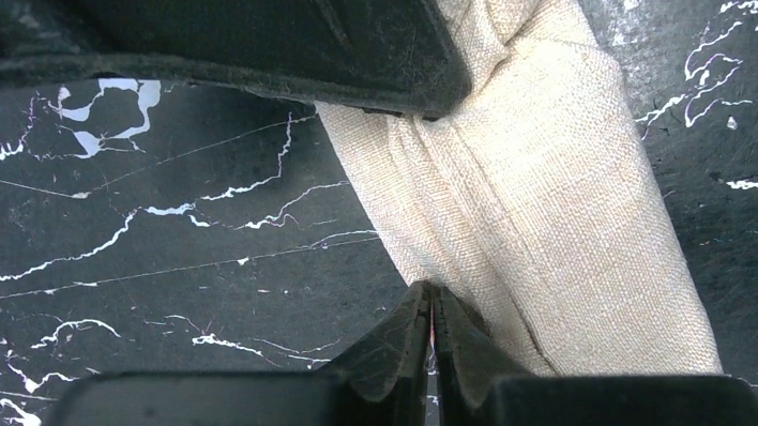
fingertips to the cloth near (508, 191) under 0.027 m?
no
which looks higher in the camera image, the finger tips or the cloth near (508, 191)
the cloth near (508, 191)
